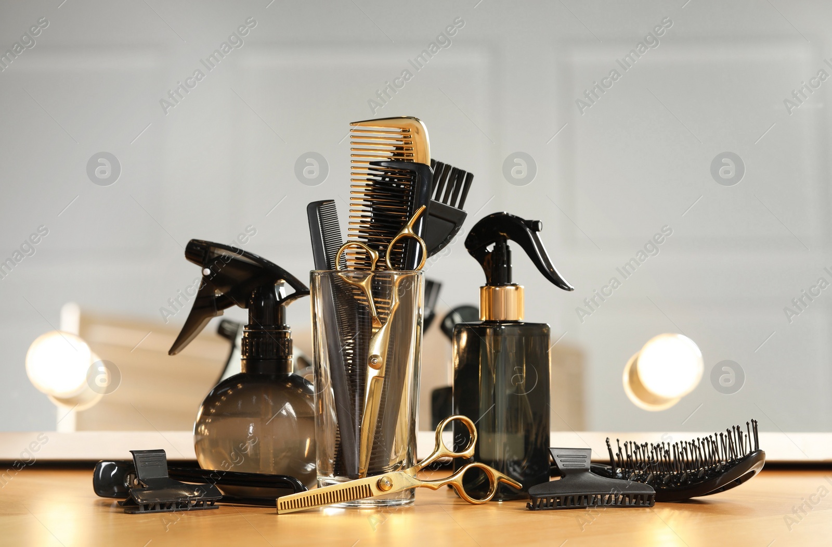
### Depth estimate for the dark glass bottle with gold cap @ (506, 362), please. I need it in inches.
Roughly 25.5in.

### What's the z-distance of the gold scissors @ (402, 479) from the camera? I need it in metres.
0.597m.

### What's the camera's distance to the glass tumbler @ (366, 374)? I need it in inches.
24.0in from the camera.

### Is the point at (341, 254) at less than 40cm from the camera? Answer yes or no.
No

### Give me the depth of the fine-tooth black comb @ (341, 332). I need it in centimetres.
The fine-tooth black comb @ (341, 332) sits about 61.5cm away.

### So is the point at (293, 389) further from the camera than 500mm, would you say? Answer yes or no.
Yes

